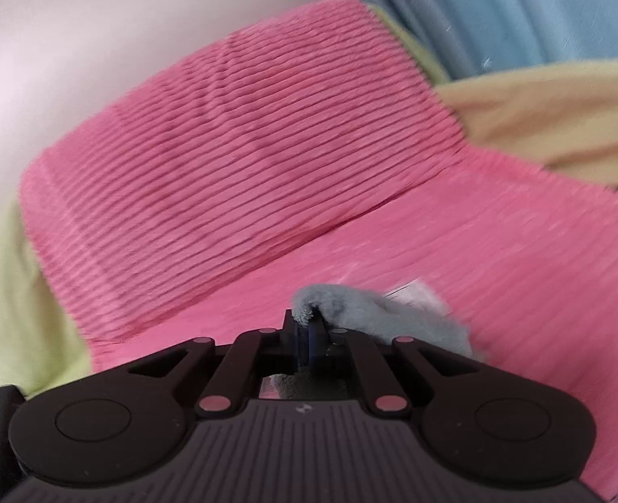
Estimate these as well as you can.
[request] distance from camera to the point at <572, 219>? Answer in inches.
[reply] 8.1 inches
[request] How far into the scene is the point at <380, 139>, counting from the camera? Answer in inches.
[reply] 17.4 inches
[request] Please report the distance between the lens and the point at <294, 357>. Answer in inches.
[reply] 3.6 inches
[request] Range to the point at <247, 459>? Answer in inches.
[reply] 1.7 inches
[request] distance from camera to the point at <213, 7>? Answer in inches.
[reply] 20.8 inches
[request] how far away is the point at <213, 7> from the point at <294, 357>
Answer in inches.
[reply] 31.0 inches
